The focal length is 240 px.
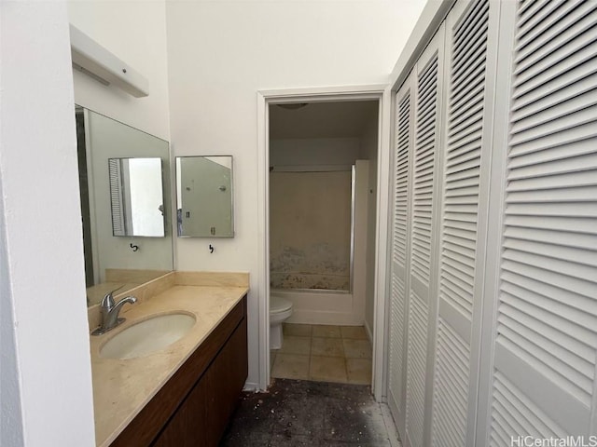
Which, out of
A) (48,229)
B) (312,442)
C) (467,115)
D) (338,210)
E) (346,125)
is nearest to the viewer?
(48,229)

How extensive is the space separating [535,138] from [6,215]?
99 centimetres

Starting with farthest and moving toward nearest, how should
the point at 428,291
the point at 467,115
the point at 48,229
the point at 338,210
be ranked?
the point at 338,210 > the point at 428,291 > the point at 467,115 > the point at 48,229

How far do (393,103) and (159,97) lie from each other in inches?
58.0

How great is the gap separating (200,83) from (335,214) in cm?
209

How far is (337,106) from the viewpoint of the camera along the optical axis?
2.20 metres

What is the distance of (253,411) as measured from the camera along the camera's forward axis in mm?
1579

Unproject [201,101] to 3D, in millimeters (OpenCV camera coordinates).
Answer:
(-636, -802, 1598)

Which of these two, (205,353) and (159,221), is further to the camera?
(159,221)

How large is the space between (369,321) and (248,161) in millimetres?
1975

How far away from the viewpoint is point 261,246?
163cm

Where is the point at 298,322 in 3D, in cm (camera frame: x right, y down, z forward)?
(-1, 117, 284)

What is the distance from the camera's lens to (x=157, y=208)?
154 cm

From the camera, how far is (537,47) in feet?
1.74

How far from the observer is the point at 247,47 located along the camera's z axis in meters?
1.55

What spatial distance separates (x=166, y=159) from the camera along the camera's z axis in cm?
160

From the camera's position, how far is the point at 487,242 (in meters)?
0.67

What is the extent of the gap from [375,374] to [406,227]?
1.11m

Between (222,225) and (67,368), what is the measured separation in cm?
123

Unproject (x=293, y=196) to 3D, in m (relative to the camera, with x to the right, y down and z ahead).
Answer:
(-0.07, -0.35, 3.21)

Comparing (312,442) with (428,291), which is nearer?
(428,291)

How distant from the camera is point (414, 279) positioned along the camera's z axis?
1183mm
